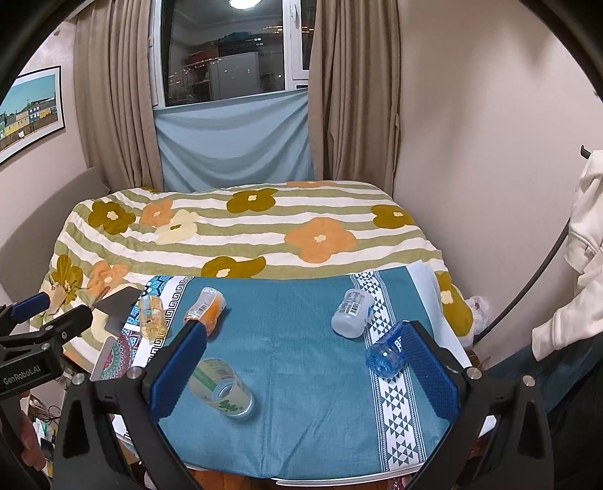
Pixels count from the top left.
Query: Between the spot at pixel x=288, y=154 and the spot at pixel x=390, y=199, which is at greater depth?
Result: spot at pixel x=288, y=154
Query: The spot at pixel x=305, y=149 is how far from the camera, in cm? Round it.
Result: 152
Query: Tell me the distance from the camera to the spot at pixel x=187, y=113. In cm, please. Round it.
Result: 124
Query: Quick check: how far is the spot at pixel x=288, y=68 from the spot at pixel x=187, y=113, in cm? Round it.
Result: 72
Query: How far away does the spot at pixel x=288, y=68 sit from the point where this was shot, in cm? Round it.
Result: 118
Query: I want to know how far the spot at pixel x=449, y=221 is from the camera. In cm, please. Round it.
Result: 91
